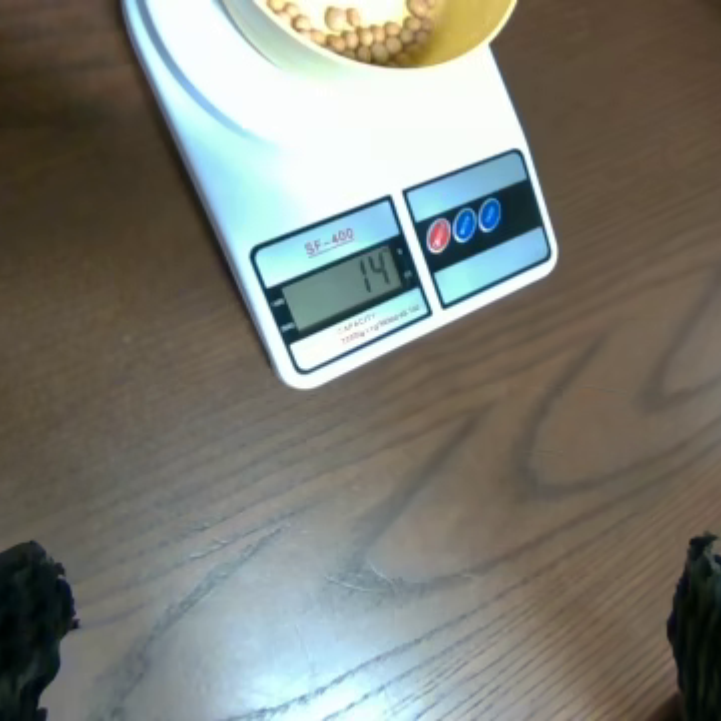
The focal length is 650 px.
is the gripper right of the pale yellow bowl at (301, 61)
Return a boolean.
true
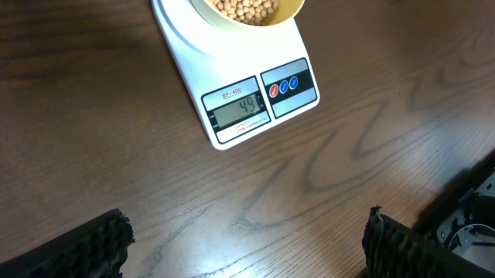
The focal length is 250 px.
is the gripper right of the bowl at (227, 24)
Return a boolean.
true
